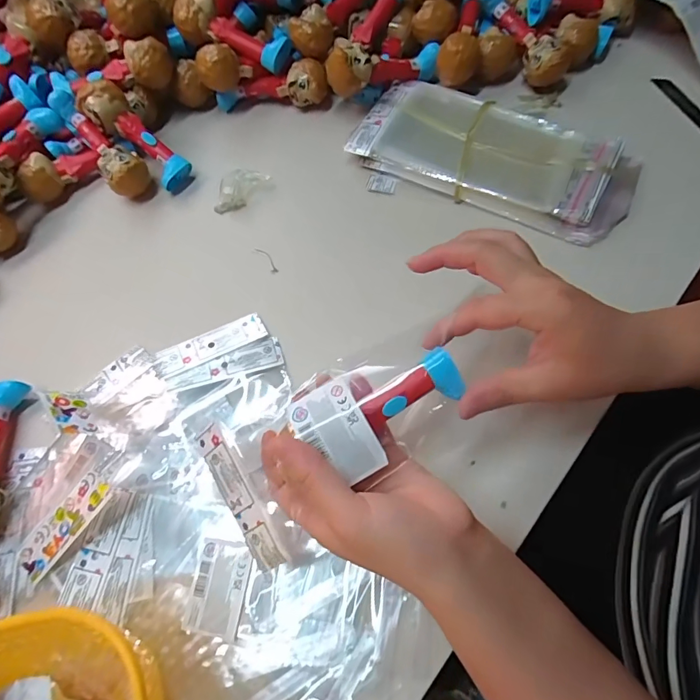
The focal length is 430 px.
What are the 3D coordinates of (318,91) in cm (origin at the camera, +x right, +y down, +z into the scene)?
(-3.4, -27.9, 46.3)

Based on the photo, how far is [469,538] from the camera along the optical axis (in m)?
0.232

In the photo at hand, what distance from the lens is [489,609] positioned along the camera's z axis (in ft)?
0.709

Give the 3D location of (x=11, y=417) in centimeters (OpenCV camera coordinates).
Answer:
(-28.9, 5.8, 36.6)

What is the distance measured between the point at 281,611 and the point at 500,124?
1.566 feet

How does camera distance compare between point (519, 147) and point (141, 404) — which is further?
point (519, 147)

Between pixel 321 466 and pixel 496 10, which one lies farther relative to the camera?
pixel 496 10

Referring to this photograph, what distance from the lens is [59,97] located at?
1.451 feet

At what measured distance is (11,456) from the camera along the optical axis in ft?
1.173

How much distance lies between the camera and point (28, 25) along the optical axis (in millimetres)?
448

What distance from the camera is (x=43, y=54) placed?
1.602 ft

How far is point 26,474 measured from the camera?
34.9cm

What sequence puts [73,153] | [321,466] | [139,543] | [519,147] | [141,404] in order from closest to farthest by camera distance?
[321,466] < [139,543] < [141,404] < [519,147] < [73,153]

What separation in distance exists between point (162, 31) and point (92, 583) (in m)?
0.533

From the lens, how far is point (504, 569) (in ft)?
0.772

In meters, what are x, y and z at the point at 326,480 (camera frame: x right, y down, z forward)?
(-0.012, 0.069, 0.226)

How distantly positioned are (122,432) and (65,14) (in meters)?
0.441

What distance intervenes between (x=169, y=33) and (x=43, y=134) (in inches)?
6.86

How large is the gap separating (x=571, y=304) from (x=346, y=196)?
0.892 ft

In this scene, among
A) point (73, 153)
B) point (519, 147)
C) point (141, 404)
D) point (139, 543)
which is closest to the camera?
point (139, 543)

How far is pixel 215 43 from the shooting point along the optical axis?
45.7 cm

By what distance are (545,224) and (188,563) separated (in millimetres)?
413

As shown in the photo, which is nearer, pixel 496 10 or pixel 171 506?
pixel 171 506
